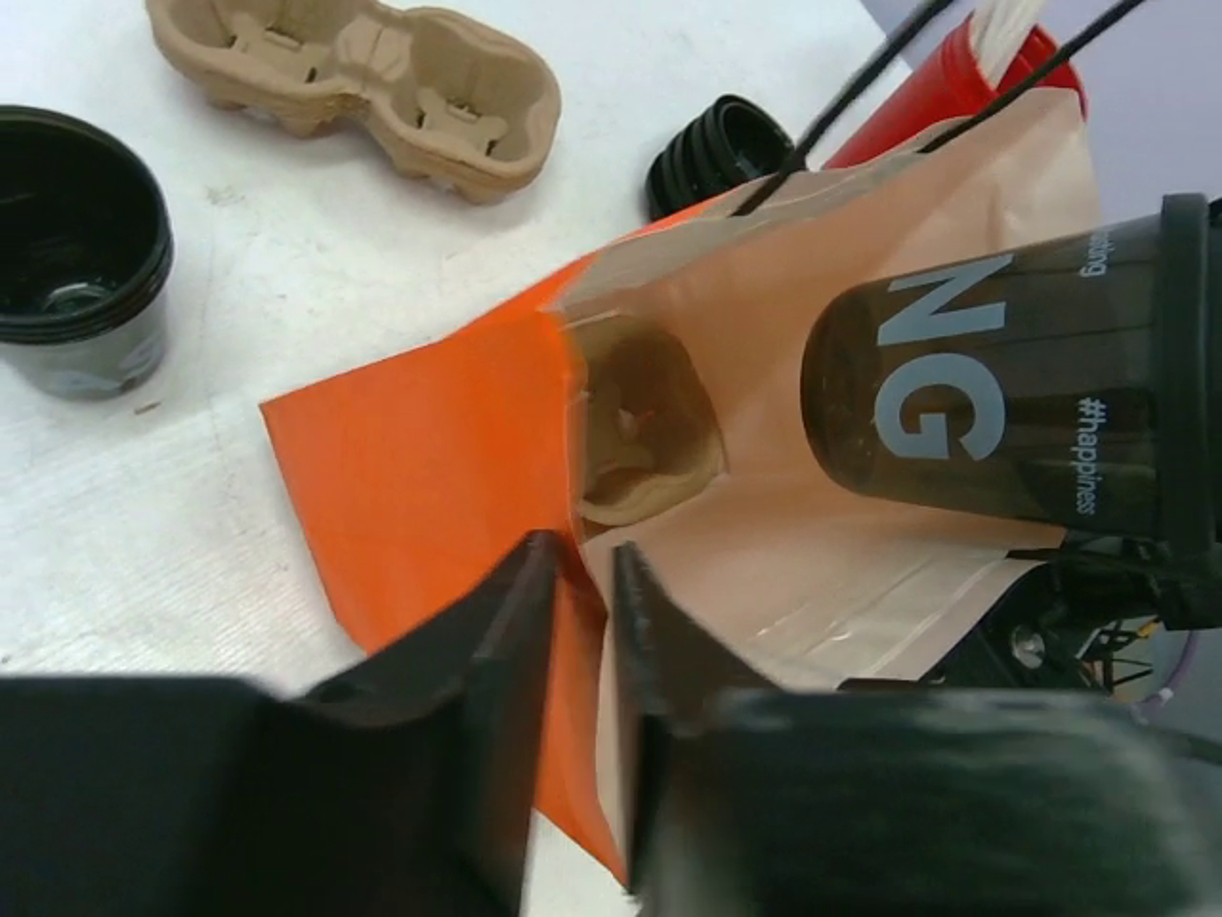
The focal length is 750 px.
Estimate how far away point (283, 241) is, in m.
0.416
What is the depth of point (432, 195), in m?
0.461
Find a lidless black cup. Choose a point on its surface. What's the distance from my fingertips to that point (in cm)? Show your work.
Where the fingertips would meet: at (581, 553), depth ≈ 14.9 cm
Lidless black cup: at (86, 247), depth ≈ 33.4 cm
Ahead = object depth - fingertip depth = 33.4 - 14.9 = 18.5 cm
Right of the fingertips ≈ -22.9 cm
Down from the fingertips ≈ -11.6 cm
Total distance = √(ahead² + right² + down²) = √(18.5² + (-22.9)² + (-11.6)²) = 31.6 cm
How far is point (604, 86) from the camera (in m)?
0.546
